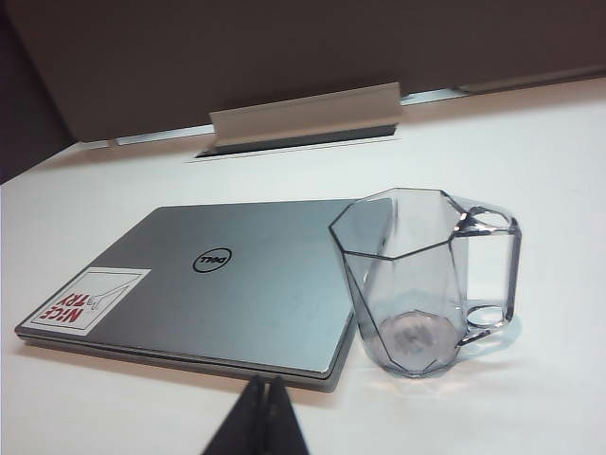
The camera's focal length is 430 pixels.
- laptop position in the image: 204,285
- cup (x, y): 416,285
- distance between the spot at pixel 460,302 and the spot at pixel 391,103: 0.532 m
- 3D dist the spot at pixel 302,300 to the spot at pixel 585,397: 0.195 m
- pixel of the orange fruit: Not in the image
